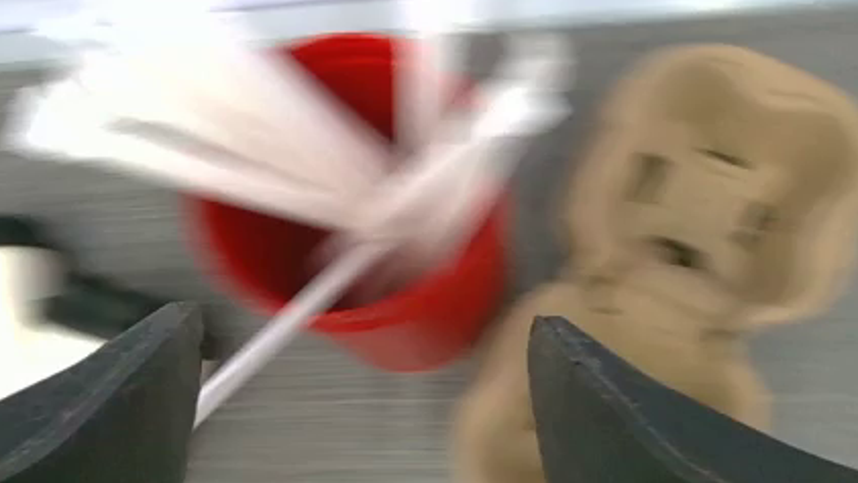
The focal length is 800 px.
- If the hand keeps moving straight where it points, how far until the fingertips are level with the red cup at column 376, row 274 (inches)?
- About 3.6 inches.
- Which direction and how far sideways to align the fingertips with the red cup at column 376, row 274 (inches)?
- 0.1 inches right.
